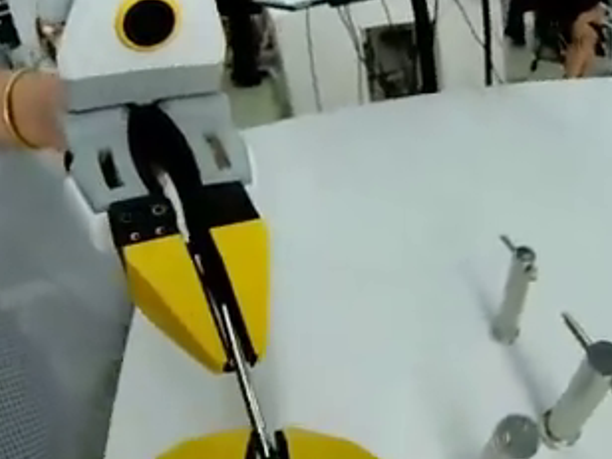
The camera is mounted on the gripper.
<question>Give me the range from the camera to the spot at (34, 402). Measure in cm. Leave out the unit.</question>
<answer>22.4</answer>
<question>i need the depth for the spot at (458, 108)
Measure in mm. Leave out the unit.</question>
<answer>524</answer>
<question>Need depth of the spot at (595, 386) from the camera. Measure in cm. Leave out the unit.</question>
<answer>13.6</answer>
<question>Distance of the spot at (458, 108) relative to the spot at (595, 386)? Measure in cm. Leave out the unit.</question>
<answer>45.5</answer>
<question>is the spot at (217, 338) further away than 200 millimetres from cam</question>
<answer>No</answer>
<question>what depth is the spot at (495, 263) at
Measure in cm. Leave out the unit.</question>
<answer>28.4</answer>
